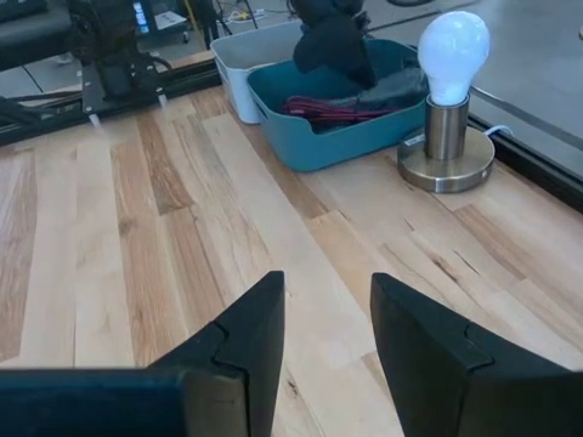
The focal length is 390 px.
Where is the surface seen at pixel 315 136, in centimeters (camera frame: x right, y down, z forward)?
(2.4, -8.4, 40.6)

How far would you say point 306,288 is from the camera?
1.081 feet

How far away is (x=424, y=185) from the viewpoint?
0.40m

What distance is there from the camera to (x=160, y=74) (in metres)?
0.66

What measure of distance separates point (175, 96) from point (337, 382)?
1.738 feet

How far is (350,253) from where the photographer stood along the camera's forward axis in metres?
0.35

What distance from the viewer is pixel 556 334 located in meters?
0.28

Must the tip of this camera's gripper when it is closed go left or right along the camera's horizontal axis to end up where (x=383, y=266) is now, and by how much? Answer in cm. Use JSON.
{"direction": "right", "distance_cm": 6.8}

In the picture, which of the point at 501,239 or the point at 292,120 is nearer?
the point at 501,239

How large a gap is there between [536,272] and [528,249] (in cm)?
2.5

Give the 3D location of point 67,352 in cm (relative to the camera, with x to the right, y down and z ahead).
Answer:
(-17.6, 10.6, 30.9)

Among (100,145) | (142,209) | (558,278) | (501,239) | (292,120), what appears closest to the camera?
(558,278)

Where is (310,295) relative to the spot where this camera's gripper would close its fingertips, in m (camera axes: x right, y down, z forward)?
(0.005, 0.044, 0.215)

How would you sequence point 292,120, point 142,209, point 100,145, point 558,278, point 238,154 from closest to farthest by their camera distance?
point 558,278, point 292,120, point 142,209, point 238,154, point 100,145

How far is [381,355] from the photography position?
95 mm

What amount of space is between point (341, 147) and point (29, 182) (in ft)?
1.29

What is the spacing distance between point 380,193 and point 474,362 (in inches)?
13.98

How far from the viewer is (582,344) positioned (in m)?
0.27

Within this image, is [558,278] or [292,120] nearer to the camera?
[558,278]

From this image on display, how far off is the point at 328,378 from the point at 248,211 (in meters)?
0.20

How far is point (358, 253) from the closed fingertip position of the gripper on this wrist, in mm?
248

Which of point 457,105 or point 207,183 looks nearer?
point 457,105

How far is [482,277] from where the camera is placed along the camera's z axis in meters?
0.32

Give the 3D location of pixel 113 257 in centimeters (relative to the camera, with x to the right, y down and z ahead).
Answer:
(-17.2, 3.8, 38.2)

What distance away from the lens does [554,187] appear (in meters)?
0.38

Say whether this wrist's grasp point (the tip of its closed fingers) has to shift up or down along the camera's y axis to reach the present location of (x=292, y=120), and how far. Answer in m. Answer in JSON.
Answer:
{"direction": "up", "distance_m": 0.115}
